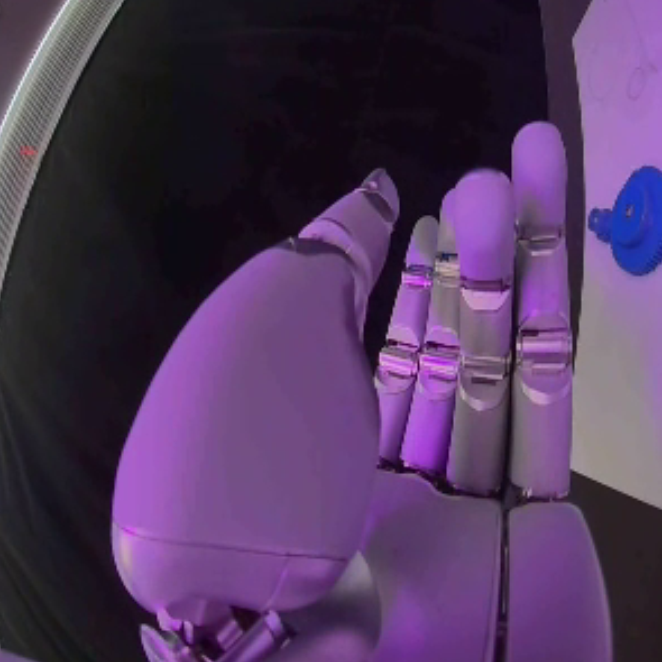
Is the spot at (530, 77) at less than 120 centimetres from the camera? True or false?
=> True
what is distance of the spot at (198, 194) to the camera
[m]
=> Roughly 0.701 metres.
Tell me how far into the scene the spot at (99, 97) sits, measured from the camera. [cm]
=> Maybe 86.0 centimetres.
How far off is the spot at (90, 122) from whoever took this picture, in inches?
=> Depth: 33.4 inches.
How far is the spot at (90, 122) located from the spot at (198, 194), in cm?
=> It comes to 71.5 centimetres.
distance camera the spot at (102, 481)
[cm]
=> Somewhere near 70.9 centimetres.
